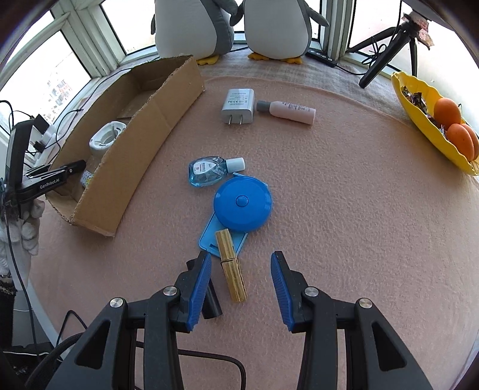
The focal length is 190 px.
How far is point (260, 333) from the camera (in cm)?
13.1
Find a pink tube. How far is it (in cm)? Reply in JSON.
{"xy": [290, 112], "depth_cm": 18.8}
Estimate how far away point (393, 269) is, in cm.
13.0
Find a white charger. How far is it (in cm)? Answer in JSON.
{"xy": [238, 106], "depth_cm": 19.0}
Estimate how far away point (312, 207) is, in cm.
16.3
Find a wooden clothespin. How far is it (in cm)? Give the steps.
Location: (230, 266)
Opposite edges: (220, 230), (241, 302)
Apparent size = √((241 - 220)² + (302 - 230)²) = 75 px
Real size ≈ 6.0 cm
Depth = focal length × real size / apparent size = 190 × 6.0 / 75 = 15.2 cm
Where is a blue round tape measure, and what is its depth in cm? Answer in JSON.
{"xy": [242, 204], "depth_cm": 15.3}
